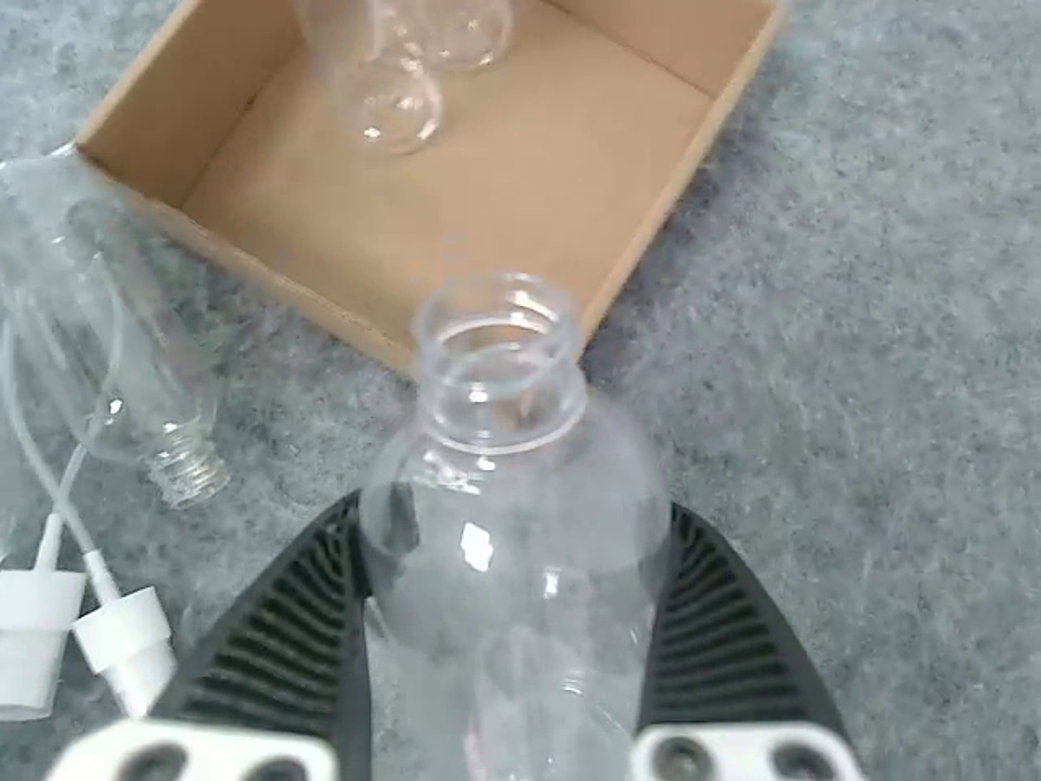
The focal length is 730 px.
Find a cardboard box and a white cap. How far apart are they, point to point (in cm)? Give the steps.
Cardboard box: pixel (558, 163), depth ~ 28.0 cm
White cap: pixel (41, 601), depth ~ 21.5 cm
Offset in the image plane ~ 21.4 cm
Depth offset = 28.0 - 21.5 = 6.5 cm
Total distance = sqrt(offset in the image plane**2 + depth offset**2) = sqrt(21.4**2 + 6.5**2) = 22.4 cm
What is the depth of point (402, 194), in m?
0.27
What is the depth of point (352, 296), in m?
0.26
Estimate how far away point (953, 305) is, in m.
0.28
